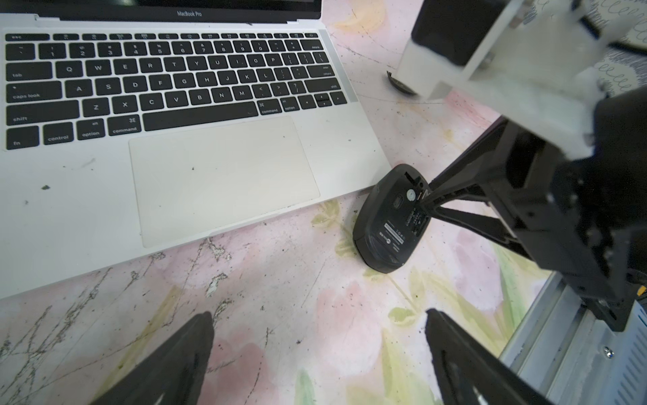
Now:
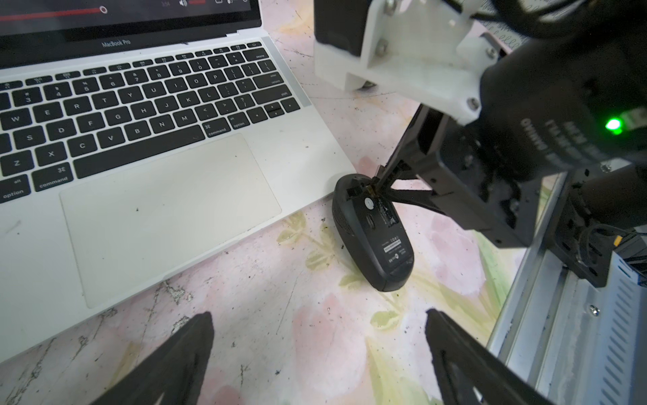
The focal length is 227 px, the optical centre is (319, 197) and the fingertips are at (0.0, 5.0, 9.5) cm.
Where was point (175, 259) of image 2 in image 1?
[219, 219]
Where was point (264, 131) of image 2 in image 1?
[311, 118]
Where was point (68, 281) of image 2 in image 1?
[129, 220]
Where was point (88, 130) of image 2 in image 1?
[157, 89]
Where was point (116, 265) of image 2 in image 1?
[169, 215]
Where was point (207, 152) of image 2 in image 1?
[259, 128]
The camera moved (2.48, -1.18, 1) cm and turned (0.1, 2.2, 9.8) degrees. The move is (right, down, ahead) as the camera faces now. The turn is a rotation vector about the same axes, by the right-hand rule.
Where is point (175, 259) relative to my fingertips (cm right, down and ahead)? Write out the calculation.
In image 1: (219, 219)
Lens distortion: small
Without the rotation = (219, 219) rotated by (-0.1, -2.2, -9.8) degrees = (214, 238)
Shift in x = 214 - 175 = 39 px
Pixels from centre = 214 - 319 = -105 px
Depth = (focal length * move right - pixels from centre * move ahead) / shift = (227 * 2.48 - (-105) * 1) / 39 = (562.96 - (-105)) / 39 = 667.96 / 39 = 17.1 cm
Right of the camera ~ -10.9 cm
Down from the camera ~ 4.4 cm
From the fingertips = (right, down, depth) - fingertips = (-10.9, 4.4, 17.1) - (0.0, 5.0, 9.5) = (-10.9, -0.6, 7.6) cm
Would closing now pinch that exact spot? no
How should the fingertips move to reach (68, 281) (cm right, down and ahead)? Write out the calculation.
In image 1: (129, 220)
Lens distortion: small
Without the rotation = (129, 220) rotated by (-0.1, -2.2, -9.8) degrees = (121, 255)
Shift in x = 121 - 68 = 53 px
Pixels from centre = 121 - 319 = -198 px
Depth = (focal length * move right - pixels from centre * move ahead) / shift = (227 * 2.48 - (-198) * 1) / 53 = (562.96 - (-198)) / 53 = 760.96 / 53 = 14.4 cm
Right of the camera ~ -15.9 cm
Down from the camera ~ 5.0 cm
From the fingertips = (right, down, depth) - fingertips = (-15.9, 5.0, 14.4) - (0.0, 5.0, 9.5) = (-15.9, 0.0, 4.9) cm
Would closing now pinch that exact spot? no
